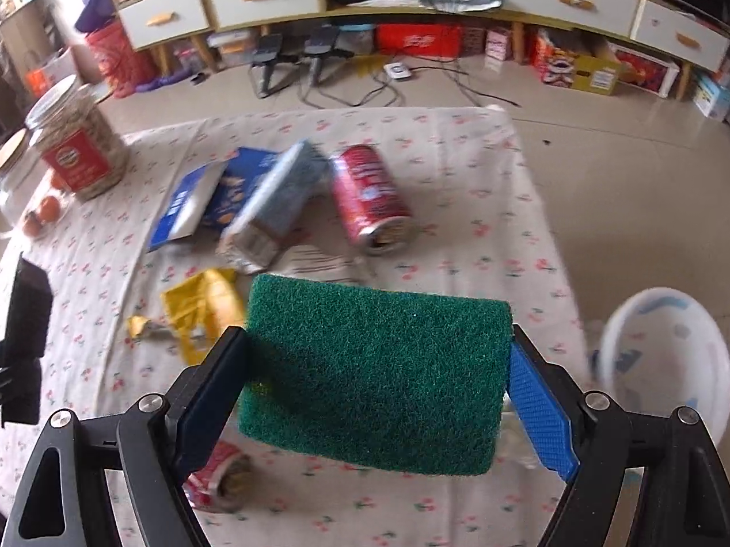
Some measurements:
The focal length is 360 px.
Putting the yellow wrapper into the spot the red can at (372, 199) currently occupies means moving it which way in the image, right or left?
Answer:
right
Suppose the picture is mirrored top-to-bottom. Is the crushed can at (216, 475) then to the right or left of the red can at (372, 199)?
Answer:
left
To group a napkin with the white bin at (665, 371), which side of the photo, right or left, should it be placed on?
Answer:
right
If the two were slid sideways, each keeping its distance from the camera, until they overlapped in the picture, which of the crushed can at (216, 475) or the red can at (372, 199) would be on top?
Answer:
the crushed can
